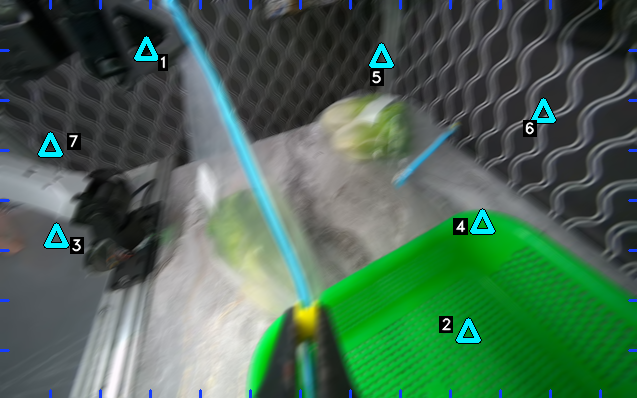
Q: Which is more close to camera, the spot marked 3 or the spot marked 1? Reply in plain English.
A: The spot marked 1 is closer to the camera.
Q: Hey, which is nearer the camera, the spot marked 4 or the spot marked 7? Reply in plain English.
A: The closer one is the spot marked 4.
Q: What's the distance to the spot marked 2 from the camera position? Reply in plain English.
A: 300 mm.
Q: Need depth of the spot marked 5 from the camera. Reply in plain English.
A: I'd estimate 722 mm.
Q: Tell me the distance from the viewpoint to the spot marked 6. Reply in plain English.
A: I'd say 379 mm.
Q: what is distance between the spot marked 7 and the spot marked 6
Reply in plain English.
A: About 1098 mm, straight-line.
